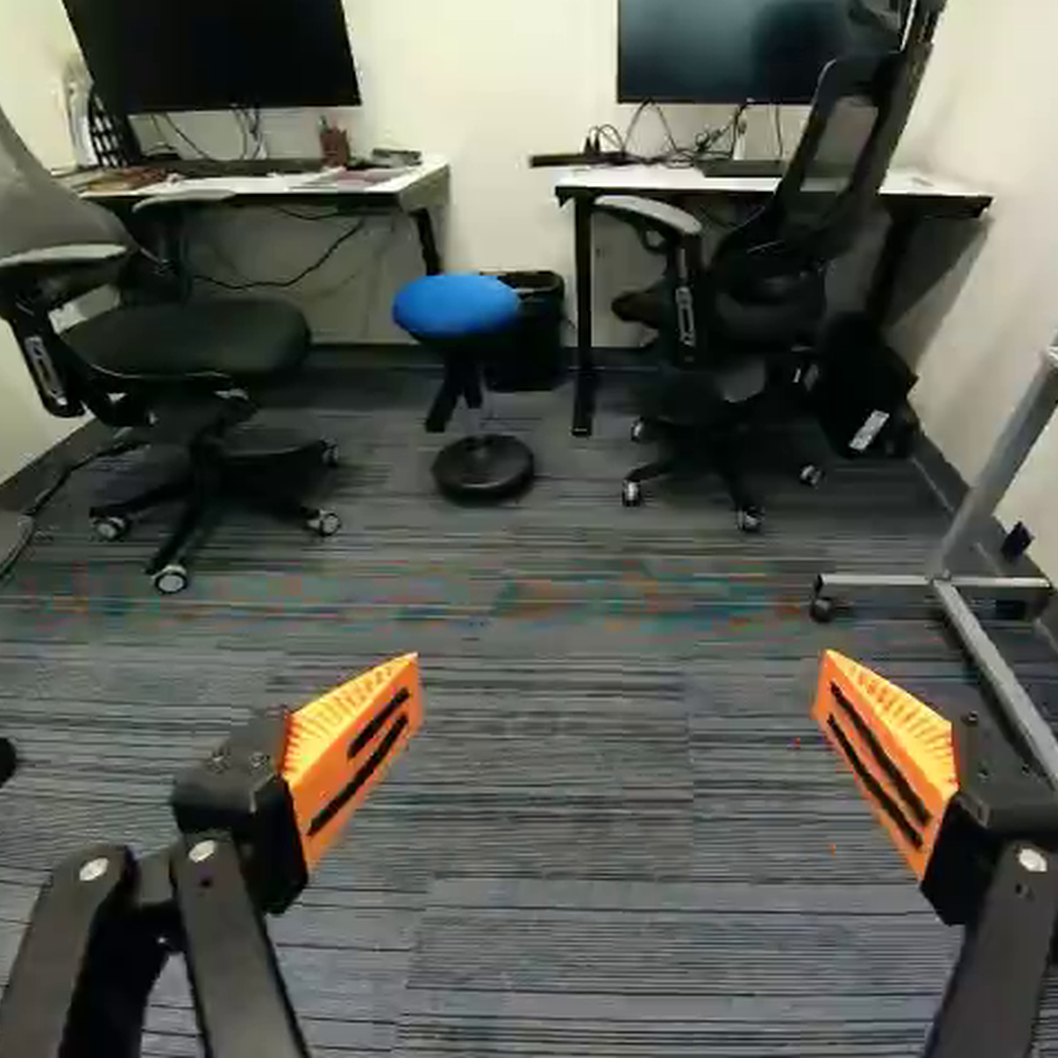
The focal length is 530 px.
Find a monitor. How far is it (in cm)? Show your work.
Location: (165, 52)
Opposite edges: (83, 52), (350, 52)
Apparent span = 350 - 83 = 267 px
Physical span ≈ 82.2 cm
Depth = focal length × physical span / apparent span = 530 × 82.2 / 267 = 163.2 cm
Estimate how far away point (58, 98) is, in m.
1.62
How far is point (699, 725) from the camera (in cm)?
110.8
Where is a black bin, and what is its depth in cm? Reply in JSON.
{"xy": [525, 358], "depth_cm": 218.1}
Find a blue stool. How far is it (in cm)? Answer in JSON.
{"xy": [461, 314], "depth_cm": 127.4}
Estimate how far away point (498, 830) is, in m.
0.95
